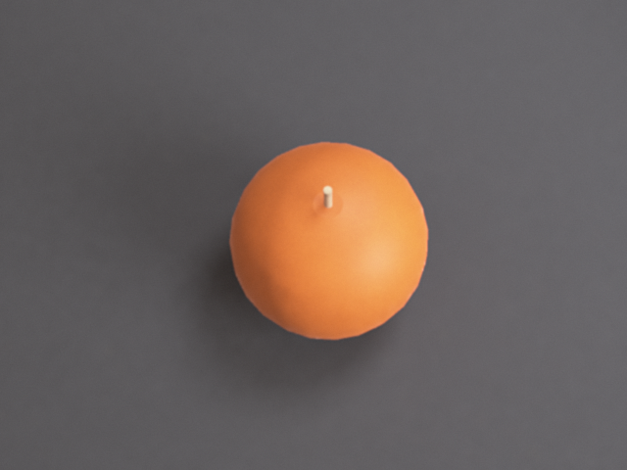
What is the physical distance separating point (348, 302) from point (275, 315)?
25 millimetres

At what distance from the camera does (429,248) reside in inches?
16.59

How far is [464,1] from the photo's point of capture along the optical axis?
1.505 feet

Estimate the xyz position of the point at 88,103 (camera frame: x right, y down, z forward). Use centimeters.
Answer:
(-8.2, -4.8, 44.5)

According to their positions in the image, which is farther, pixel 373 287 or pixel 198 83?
pixel 198 83

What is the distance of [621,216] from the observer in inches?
16.71

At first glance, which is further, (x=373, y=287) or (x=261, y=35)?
(x=261, y=35)

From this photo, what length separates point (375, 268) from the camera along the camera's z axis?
36.5 centimetres

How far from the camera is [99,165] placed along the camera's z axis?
43.6 centimetres

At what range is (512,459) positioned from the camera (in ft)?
1.290

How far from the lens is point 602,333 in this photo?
0.409 meters

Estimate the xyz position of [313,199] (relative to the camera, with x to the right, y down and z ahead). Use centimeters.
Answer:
(0.0, -1.1, 36.6)

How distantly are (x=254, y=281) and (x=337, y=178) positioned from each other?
41 mm

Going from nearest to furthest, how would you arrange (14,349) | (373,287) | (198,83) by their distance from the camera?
1. (373,287)
2. (14,349)
3. (198,83)

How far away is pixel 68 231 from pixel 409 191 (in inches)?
4.90

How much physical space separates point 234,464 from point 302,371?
0.038 meters

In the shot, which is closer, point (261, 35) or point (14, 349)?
point (14, 349)

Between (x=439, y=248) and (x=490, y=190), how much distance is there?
0.094 feet

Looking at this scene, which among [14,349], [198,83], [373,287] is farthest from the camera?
[198,83]

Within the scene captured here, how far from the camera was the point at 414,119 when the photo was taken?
0.440m

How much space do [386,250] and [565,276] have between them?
82 millimetres

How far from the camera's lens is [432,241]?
0.422 meters

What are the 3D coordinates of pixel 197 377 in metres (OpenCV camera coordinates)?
(-0.038, 0.047, 0.405)
